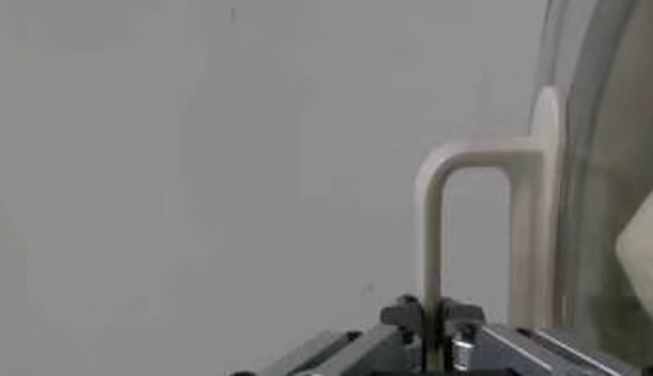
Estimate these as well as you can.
Question: Using depth, how far is pixel [325, 67] from pixel [361, 154]? Answer in centimetres.
Answer: 8 cm

Question: depth from camera for pixel [325, 67]
Answer in centimetres.
Answer: 53 cm

Question: I want to know how far pixel [257, 236] is from the camera. Answer in centimetres.
Answer: 56 cm

Question: Depth to pixel [316, 94], please. Answer in centimetres.
Answer: 54 cm

Question: Give the 3D distance separating pixel [483, 200] and pixel [316, 94]. Answer in centimetres.
Answer: 17 cm

Question: Find the depth of pixel [475, 137]. Answer in centimetres.
Answer: 53 cm

Question: Camera-to-pixel [361, 154] range? Answer in centimetres.
Answer: 54 cm

